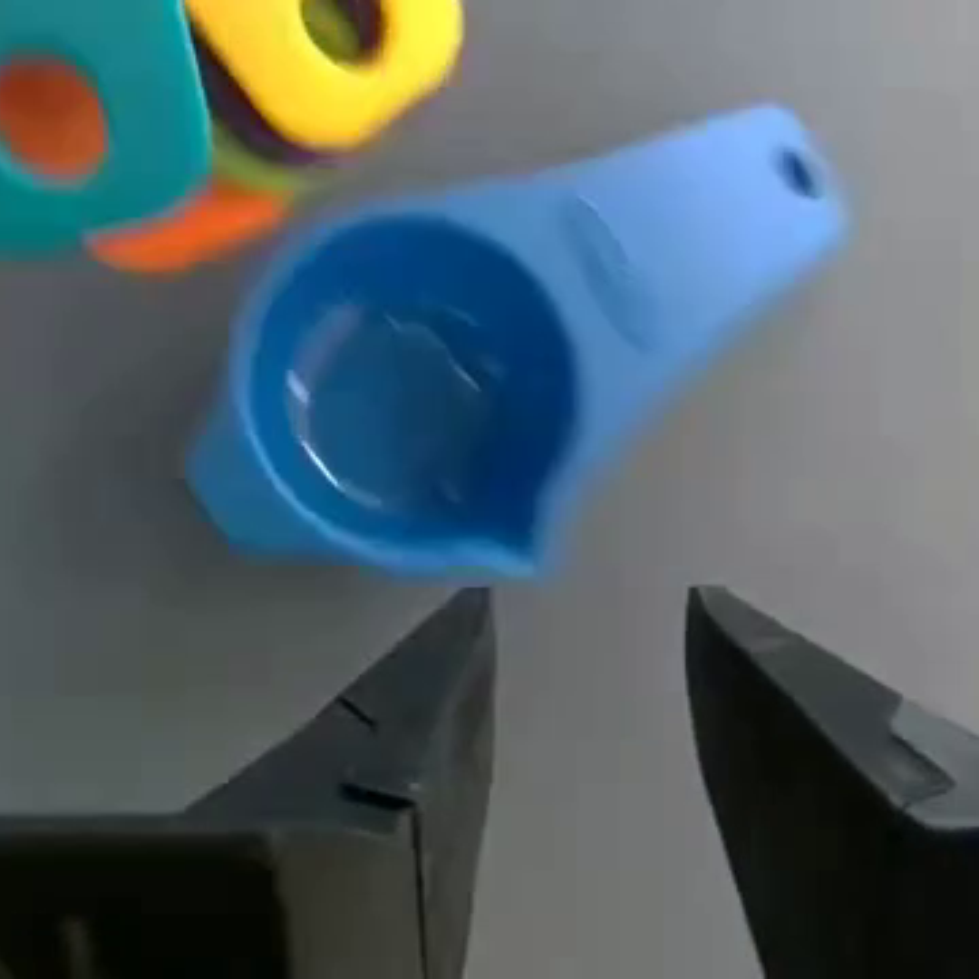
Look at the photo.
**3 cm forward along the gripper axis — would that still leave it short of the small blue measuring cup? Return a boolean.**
True

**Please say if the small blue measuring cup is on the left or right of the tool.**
Left

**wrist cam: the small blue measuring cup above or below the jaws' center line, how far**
2.9 cm up

